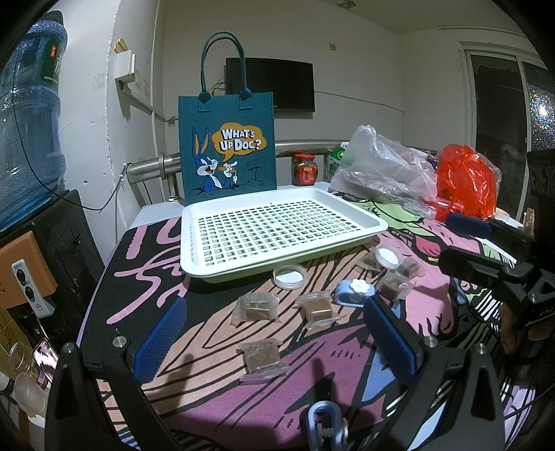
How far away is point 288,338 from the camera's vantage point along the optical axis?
0.606ft

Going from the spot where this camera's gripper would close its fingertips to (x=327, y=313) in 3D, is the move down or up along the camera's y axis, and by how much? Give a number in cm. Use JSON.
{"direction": "down", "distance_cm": 4.1}

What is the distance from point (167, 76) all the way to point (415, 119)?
8.864 ft

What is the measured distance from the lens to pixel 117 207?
426 millimetres

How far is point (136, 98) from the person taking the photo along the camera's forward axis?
0.54m

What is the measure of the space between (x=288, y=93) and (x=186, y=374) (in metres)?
1.87

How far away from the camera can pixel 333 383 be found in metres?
0.14

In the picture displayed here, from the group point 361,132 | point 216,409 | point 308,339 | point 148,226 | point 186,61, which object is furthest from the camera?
point 186,61

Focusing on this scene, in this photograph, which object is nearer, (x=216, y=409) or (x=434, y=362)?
(x=434, y=362)

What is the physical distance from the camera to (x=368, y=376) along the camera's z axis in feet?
0.45

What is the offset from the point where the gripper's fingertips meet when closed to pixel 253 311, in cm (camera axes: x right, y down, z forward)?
(-2.2, 4.1, 7.1)

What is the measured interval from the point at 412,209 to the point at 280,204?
1.082 ft

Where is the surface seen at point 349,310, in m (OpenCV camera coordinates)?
(0.082, 0.083, 0.212)

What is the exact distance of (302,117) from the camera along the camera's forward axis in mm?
1704

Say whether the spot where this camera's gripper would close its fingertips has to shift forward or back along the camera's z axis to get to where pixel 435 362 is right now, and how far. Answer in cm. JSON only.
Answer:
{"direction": "back", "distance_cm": 8.1}

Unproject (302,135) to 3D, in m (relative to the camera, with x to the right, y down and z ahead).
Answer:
(0.255, -0.901, 1.783)

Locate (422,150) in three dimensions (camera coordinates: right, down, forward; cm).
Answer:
(83.2, -47.3, 92.4)

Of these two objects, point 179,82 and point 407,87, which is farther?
point 407,87

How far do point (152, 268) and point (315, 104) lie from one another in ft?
6.43

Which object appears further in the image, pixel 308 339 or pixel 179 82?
pixel 179 82

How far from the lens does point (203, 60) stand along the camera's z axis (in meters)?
0.37

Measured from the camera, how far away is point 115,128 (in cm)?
38.6

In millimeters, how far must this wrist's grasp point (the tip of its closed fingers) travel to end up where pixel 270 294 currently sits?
99

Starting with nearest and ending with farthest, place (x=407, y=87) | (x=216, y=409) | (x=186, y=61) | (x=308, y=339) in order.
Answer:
(x=216, y=409) < (x=308, y=339) < (x=186, y=61) < (x=407, y=87)

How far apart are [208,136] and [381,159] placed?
1.486 feet

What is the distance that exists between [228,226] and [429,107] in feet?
8.93

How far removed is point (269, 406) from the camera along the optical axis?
0.12 meters
